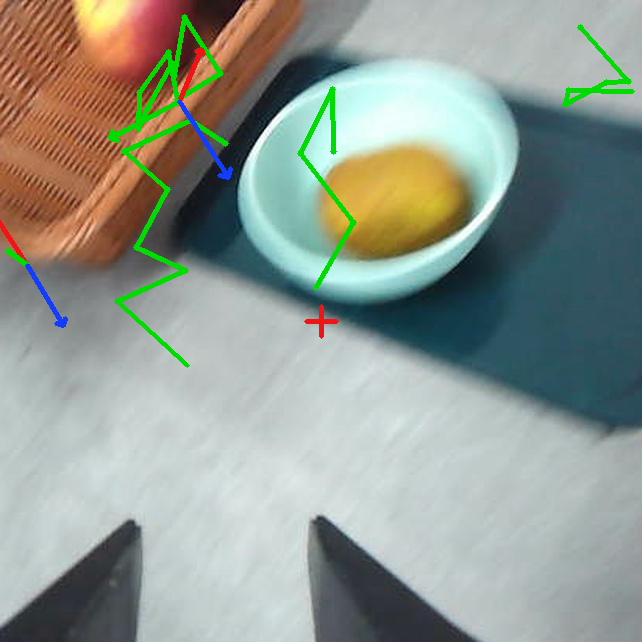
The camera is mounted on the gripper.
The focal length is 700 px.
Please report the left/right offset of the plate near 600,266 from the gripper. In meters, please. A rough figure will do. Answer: right 0.17 m
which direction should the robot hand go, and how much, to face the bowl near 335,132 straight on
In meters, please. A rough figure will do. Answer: right 0.06 m / up 0.06 m
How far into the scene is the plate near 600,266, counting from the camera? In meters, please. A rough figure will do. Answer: 0.33 m
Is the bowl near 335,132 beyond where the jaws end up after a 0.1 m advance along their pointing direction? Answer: yes
